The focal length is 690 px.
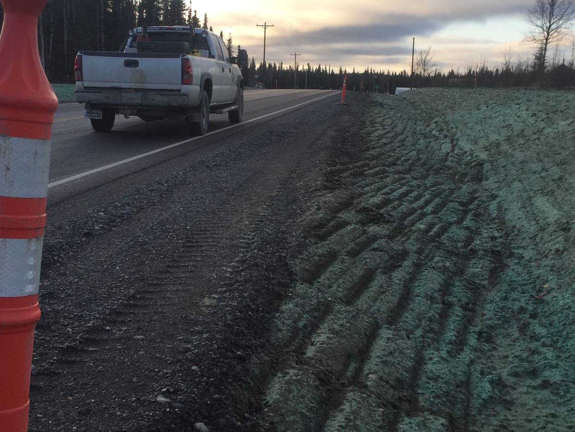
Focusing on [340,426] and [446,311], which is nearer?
[340,426]

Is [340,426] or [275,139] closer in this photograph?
[340,426]

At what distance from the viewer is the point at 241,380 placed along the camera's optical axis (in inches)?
128

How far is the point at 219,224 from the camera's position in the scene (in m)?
5.89

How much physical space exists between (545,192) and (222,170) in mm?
3883

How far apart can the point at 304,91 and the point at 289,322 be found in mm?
47559

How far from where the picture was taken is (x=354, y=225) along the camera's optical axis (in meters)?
6.28

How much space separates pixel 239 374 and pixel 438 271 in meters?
2.68

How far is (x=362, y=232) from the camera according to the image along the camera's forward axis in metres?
6.14

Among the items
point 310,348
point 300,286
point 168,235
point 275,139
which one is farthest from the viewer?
point 275,139

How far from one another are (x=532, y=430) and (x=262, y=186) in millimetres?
4654

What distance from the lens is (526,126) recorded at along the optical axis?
1185 centimetres

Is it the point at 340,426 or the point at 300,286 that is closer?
the point at 340,426

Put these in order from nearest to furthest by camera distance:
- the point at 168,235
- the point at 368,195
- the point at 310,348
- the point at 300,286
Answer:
the point at 310,348 < the point at 300,286 < the point at 168,235 < the point at 368,195

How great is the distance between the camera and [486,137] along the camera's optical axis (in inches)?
490

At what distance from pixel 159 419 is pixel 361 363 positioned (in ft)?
4.35

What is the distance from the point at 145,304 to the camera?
405 cm

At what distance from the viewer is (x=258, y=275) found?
4.55m

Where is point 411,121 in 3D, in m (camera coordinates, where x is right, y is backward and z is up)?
(3.14, -17.56, 2.38)

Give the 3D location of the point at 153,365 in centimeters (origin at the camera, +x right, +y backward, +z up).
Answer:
(-64, -328, -72)

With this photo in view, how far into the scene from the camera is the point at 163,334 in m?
3.63

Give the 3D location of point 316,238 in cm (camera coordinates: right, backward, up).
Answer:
(24, -567, -19)

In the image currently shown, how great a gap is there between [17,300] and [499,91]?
2386 centimetres
